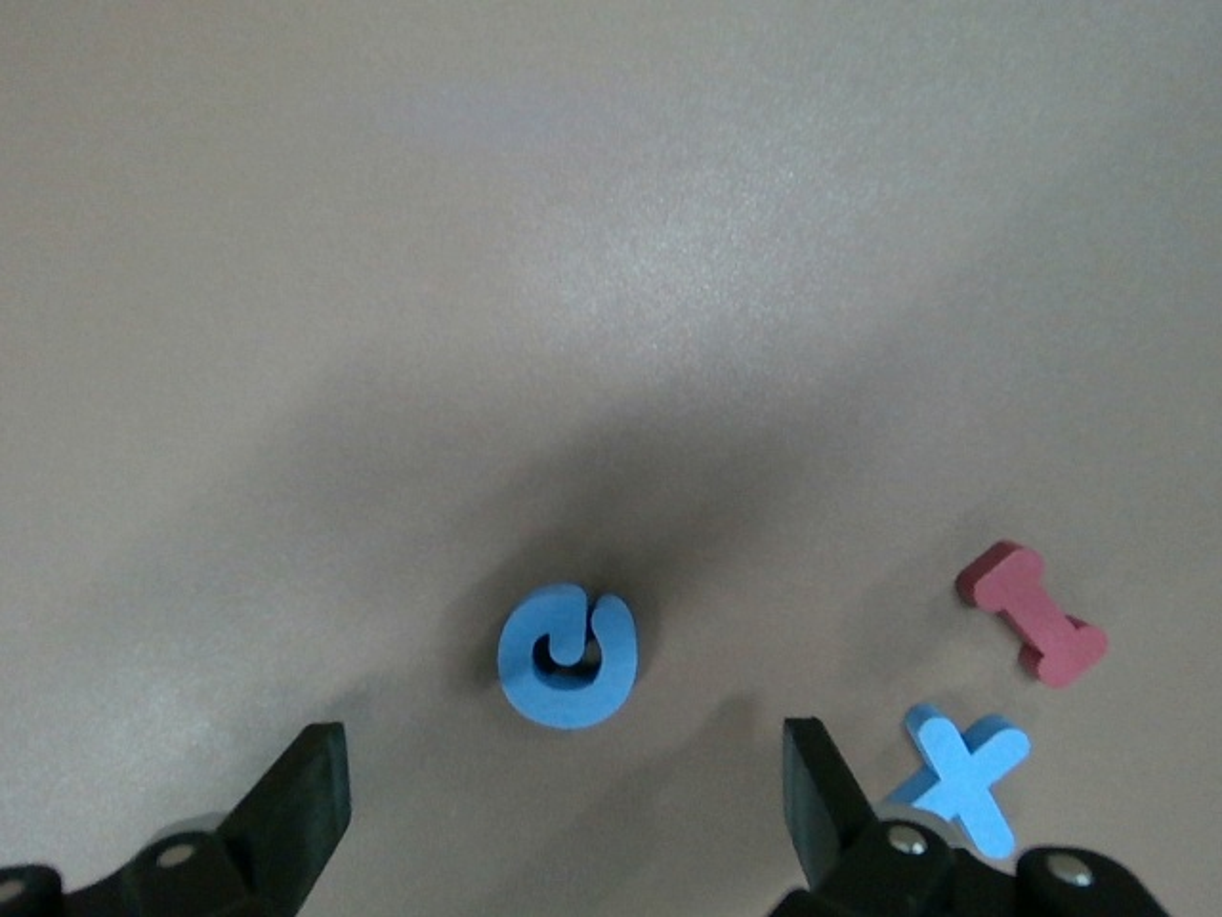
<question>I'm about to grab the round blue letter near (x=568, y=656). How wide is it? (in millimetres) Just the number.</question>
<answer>32</answer>
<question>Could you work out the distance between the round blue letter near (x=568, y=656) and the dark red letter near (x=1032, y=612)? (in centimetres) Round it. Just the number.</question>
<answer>10</answer>
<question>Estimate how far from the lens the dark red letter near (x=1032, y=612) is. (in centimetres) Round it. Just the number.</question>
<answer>16</answer>
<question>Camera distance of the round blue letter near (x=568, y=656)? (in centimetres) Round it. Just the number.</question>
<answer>17</answer>
